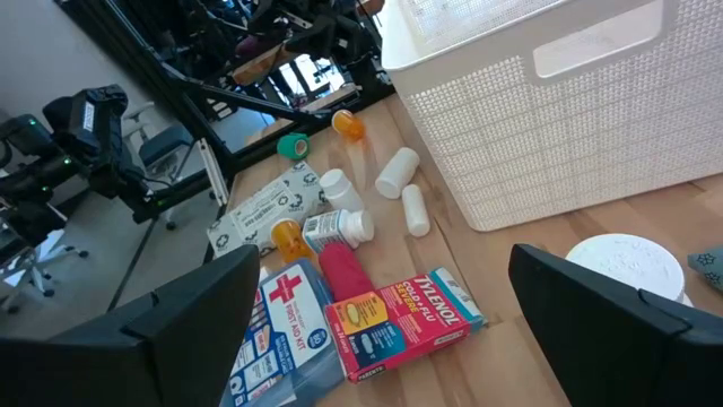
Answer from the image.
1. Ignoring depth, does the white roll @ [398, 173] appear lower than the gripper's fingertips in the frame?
no
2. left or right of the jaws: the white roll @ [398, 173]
right
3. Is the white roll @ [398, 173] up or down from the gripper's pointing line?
down
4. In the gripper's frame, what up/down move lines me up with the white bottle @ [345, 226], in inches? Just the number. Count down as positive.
5.2
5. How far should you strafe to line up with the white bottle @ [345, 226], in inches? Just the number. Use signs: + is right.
-1.2
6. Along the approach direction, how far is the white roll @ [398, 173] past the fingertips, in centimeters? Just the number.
39.1
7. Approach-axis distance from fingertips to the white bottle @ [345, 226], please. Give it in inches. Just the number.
12.5
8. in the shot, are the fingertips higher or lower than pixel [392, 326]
higher
